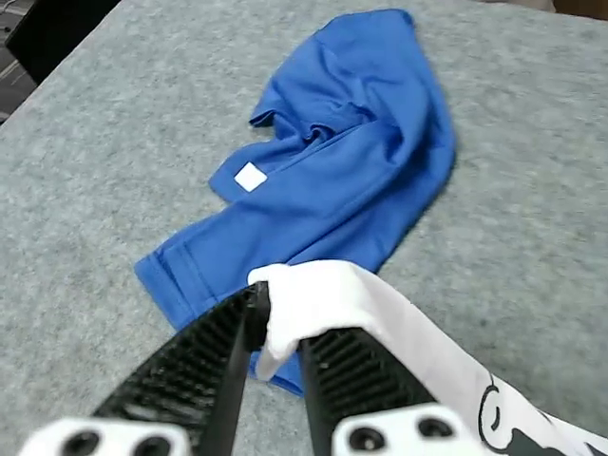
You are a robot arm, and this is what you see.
### Which is closer to where the photo was taken from, the blue shirt at (351, 152) or pixel (322, 77)?
blue shirt at (351, 152)

### Is the distance from the camera to pixel (410, 253) greater than the distance to pixel (30, 248)?
no

### What's nearer the camera in this picture, pixel (103, 296) or pixel (474, 307)?
pixel (474, 307)

